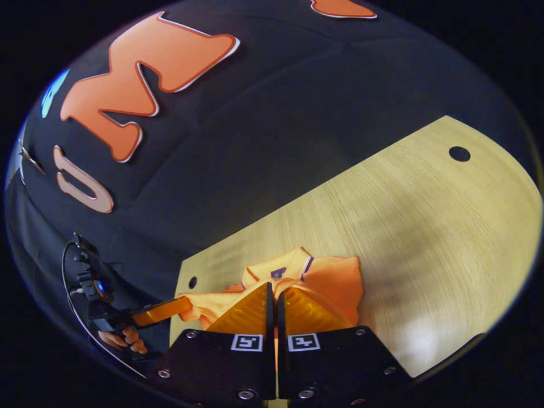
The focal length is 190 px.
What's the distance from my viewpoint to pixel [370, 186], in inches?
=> 13 inches from the camera.
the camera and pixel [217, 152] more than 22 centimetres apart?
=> yes
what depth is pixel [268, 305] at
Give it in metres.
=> Looks like 0.10 metres.
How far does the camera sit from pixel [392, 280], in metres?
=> The depth is 0.19 metres.
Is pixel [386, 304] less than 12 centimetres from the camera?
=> no
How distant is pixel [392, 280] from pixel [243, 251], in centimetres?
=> Approximately 37 centimetres.
